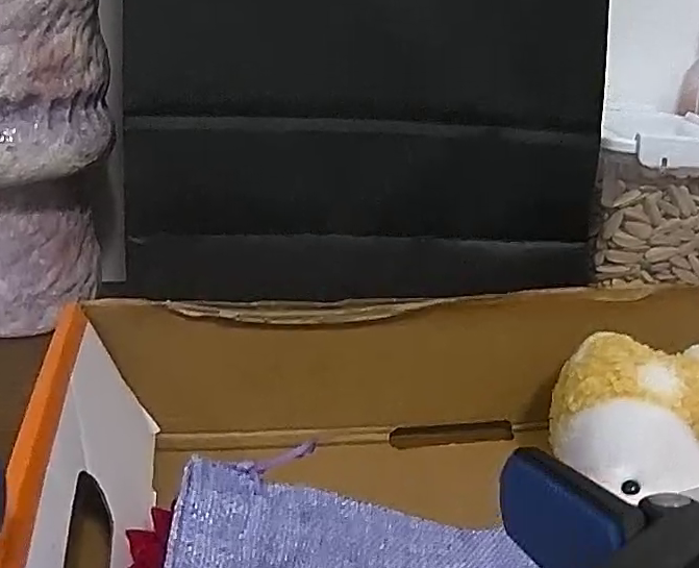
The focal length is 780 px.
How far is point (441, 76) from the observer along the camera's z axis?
0.39m

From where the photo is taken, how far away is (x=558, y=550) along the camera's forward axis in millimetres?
119

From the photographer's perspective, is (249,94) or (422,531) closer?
(422,531)

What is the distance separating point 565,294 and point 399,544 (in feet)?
0.46

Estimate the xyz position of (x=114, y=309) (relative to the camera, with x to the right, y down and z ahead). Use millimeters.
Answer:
(-94, 10, 302)

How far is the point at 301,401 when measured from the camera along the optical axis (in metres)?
0.34

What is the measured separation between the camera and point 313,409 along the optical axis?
33.8 cm

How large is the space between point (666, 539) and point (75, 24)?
0.39 m

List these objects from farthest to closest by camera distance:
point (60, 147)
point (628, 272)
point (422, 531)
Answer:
point (628, 272) > point (60, 147) > point (422, 531)

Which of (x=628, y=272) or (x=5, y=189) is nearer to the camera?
(x=5, y=189)

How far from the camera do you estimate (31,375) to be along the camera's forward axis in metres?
0.39

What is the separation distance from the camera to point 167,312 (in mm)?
308

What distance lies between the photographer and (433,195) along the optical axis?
0.41 metres

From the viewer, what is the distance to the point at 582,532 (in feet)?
0.37

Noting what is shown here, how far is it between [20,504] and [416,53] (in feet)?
0.97

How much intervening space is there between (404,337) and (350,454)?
5.7cm

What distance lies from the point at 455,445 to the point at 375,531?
105mm

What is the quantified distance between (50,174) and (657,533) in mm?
365

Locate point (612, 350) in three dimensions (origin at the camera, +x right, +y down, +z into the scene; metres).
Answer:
(0.109, 0.028, 0.309)

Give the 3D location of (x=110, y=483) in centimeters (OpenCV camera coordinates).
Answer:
(-8.1, 6.9, 25.4)

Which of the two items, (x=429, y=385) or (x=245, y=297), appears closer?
(x=429, y=385)

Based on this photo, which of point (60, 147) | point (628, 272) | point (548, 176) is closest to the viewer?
point (60, 147)

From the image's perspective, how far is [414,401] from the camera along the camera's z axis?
34.5 cm
